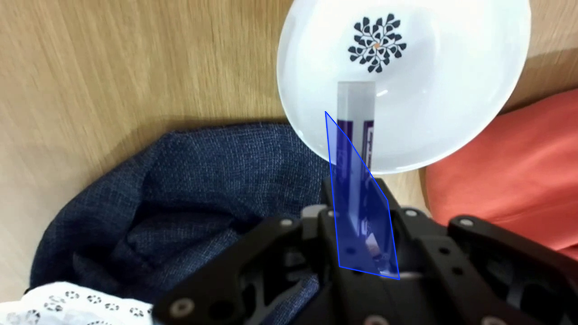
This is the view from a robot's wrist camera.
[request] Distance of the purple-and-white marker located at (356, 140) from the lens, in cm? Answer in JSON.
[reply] {"value_cm": 15.3}
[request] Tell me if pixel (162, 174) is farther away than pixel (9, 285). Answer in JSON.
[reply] {"value": false}
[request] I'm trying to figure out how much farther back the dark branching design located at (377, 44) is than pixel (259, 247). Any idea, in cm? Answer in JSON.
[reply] {"value_cm": 13.7}
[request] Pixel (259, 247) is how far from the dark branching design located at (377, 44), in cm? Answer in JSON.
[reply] {"value_cm": 19.2}
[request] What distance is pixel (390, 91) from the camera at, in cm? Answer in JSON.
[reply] {"value_cm": 25.7}
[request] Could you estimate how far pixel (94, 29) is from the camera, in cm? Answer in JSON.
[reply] {"value_cm": 23.6}
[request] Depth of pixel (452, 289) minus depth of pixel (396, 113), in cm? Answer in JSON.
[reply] {"value_cm": -17.2}
